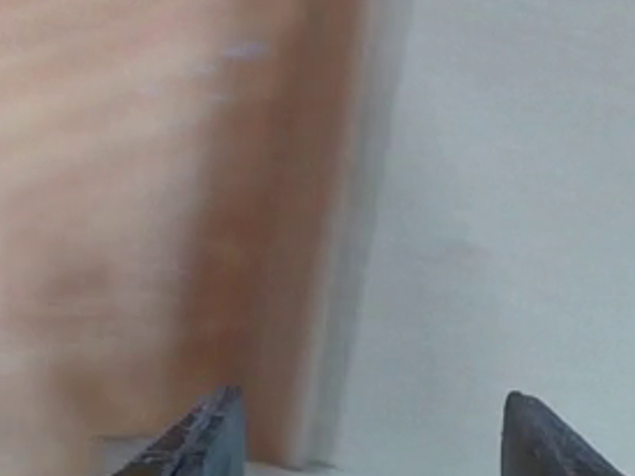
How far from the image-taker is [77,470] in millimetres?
248

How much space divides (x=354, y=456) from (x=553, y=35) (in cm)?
10.1

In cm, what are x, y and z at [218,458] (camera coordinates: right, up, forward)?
(-1.2, -2.6, 11.9)

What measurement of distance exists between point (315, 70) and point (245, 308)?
66mm

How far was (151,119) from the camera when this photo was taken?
0.841 ft

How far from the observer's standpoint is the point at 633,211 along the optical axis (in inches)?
8.83

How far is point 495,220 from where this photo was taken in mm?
213

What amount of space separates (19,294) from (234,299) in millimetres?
53

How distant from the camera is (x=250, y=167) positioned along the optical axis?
0.263m

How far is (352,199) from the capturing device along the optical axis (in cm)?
20.4

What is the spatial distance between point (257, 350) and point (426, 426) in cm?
5.0

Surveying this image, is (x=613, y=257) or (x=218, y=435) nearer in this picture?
(x=218, y=435)

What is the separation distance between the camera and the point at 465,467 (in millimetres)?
210

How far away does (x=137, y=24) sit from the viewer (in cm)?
25.6

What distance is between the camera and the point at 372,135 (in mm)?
205

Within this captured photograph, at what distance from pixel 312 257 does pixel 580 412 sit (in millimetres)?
69

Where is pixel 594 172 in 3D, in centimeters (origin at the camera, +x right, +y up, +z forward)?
(6.2, 1.5, 22.2)

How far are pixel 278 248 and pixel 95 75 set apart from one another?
0.064 meters

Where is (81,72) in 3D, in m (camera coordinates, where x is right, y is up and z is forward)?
(-0.057, 0.040, 0.251)
